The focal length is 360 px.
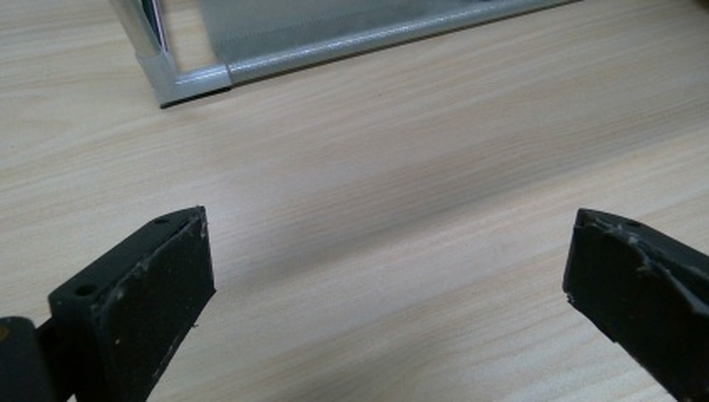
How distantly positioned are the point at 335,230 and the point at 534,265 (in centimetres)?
8.4

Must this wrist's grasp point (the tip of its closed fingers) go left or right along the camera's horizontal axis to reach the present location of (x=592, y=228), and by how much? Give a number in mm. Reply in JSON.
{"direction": "right", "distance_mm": 42}

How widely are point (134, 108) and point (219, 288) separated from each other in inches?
4.15

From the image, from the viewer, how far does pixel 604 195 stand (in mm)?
166

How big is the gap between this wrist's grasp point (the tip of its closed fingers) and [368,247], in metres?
0.04

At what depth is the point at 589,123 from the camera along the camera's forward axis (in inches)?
7.29

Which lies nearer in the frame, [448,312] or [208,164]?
[448,312]

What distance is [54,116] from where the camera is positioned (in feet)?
0.57

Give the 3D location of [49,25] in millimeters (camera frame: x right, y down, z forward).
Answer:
(-172, -99, 203)

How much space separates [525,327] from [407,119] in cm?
10.6

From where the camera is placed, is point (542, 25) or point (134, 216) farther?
point (542, 25)

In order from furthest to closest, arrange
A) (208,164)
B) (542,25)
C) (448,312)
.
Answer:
(542,25), (208,164), (448,312)

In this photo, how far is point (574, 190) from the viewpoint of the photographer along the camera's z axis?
16.7 centimetres

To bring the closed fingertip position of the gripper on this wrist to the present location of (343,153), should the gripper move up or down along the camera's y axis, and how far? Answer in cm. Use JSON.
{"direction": "up", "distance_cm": 3.0}

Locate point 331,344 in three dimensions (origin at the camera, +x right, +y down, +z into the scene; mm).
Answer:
(-8, 52, 133)

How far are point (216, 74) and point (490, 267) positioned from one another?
155mm

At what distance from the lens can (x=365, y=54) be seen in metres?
0.20

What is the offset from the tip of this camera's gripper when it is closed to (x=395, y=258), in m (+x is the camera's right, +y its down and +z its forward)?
(0.007, 0.016, 0.035)

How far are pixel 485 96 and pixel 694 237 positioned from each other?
11.2 centimetres

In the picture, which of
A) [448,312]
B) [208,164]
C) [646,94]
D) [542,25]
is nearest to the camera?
[448,312]

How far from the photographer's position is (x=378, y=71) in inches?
7.72

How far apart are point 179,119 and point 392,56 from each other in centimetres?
11.7

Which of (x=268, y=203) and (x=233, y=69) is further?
(x=233, y=69)

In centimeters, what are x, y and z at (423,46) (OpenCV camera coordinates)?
(3.9, -8.8, 20.6)

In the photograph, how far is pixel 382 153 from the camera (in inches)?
6.77

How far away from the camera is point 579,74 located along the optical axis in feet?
0.66

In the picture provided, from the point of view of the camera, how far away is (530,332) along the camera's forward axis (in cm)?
13.7
